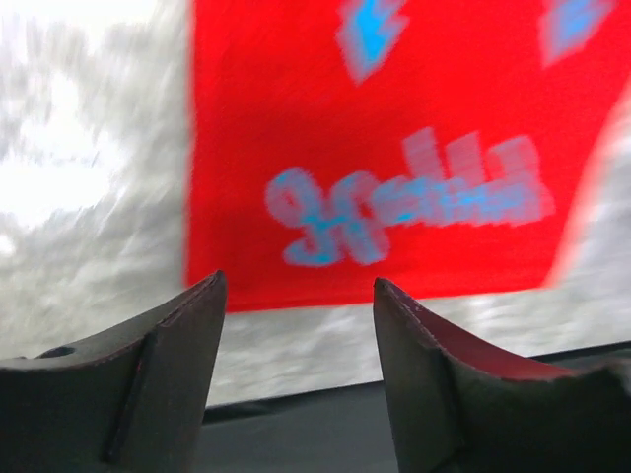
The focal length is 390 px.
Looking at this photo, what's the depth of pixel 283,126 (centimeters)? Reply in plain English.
Its depth is about 18 centimeters.

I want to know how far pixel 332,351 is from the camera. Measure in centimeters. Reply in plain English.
24 centimeters from the camera.

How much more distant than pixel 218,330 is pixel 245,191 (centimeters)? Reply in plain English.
4 centimeters, approximately.

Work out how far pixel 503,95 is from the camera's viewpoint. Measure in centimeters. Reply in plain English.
About 21 centimeters.

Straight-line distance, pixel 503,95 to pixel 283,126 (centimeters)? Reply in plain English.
I'd say 12 centimeters.

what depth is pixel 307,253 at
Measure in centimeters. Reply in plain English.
It's 21 centimeters away.

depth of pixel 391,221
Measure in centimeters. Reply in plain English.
Approximately 22 centimeters.

